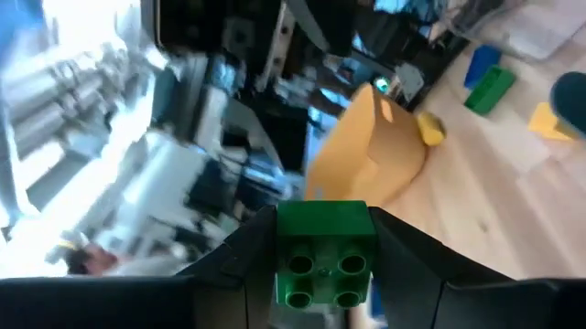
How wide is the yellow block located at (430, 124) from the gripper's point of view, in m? About 0.036 m.
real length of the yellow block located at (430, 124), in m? I make the yellow block located at (430, 124) about 0.061 m.
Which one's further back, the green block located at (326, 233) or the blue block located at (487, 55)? The more distant is the blue block.
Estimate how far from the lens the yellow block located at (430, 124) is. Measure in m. Somewhere near 0.483 m.
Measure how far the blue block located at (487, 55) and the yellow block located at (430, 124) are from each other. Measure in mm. The distance is about 124 mm.
